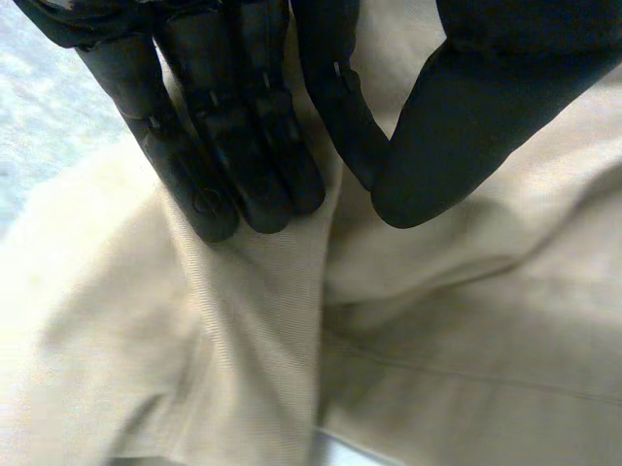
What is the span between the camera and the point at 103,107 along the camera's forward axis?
540mm

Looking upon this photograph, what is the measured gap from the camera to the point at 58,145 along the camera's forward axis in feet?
1.717

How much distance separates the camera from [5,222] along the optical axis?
517 mm

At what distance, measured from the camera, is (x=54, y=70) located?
49.7 centimetres

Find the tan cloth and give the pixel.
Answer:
(437,330)

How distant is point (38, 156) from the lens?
0.515 meters

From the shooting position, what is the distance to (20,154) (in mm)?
504

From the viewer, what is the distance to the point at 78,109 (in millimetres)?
523

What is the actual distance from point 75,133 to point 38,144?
0.047 m

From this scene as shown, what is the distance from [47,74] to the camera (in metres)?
0.494

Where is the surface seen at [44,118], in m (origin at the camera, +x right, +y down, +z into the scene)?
(-0.359, -0.158, 0.506)

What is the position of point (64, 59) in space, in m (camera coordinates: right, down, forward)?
(-0.327, -0.234, 0.500)
